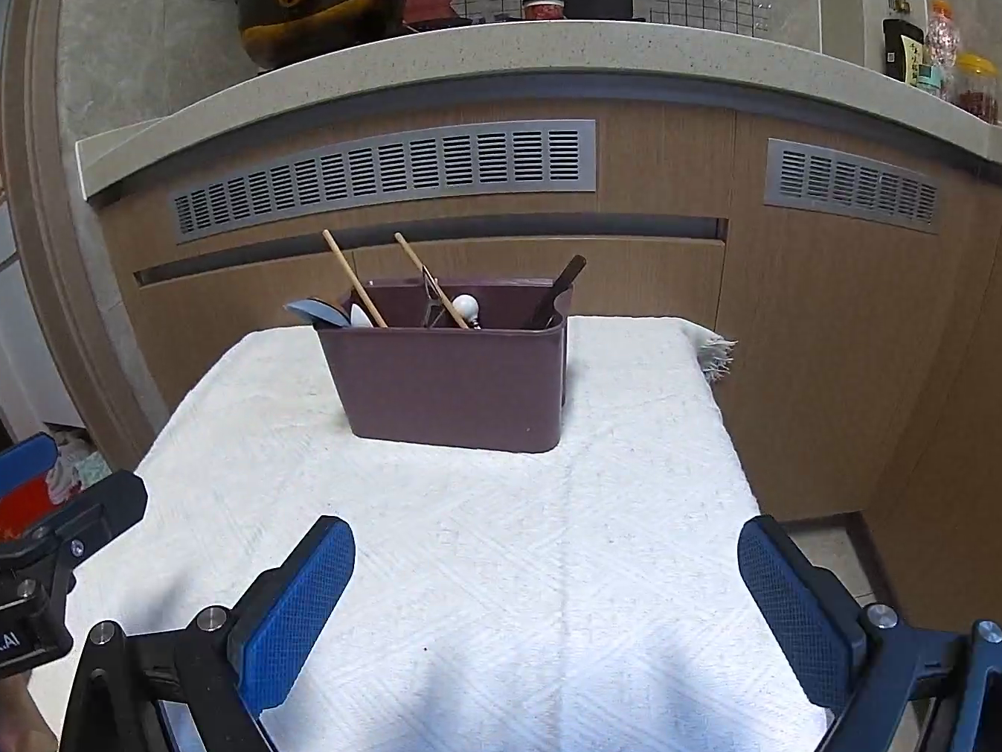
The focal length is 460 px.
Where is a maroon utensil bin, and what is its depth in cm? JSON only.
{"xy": [488, 388], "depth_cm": 31.0}
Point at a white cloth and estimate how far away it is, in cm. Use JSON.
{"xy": [546, 640], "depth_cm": 21.4}
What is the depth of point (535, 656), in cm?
20.6
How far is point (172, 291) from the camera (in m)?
0.514
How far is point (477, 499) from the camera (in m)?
0.300
